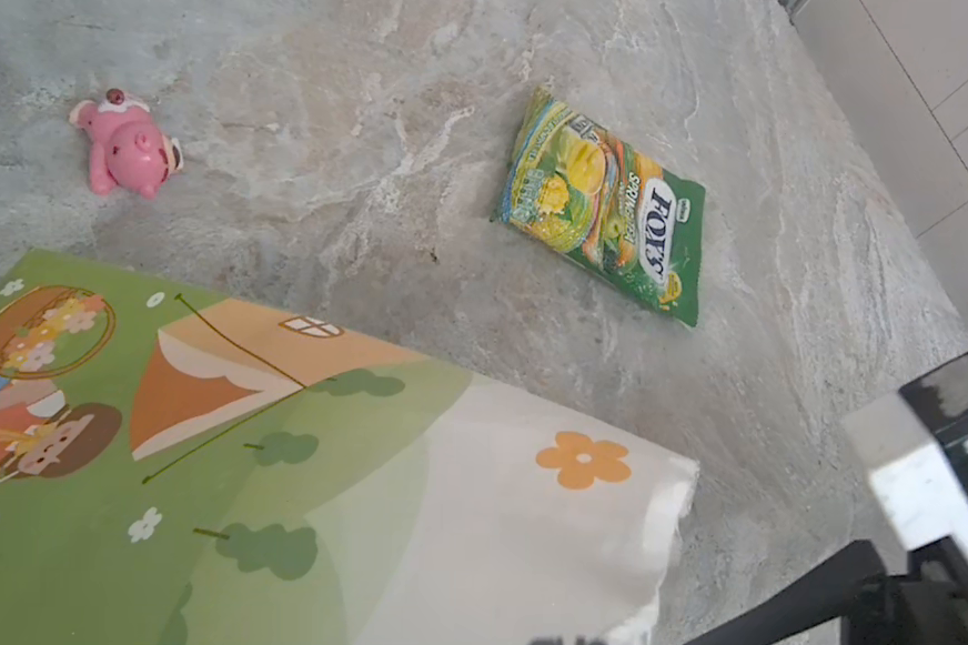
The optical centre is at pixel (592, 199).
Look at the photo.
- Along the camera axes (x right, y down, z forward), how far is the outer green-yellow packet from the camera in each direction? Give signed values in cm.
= (2.3, -3.5, 55.2)
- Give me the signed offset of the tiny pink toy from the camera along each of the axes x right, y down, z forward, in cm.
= (-23.3, -4.9, 40.6)
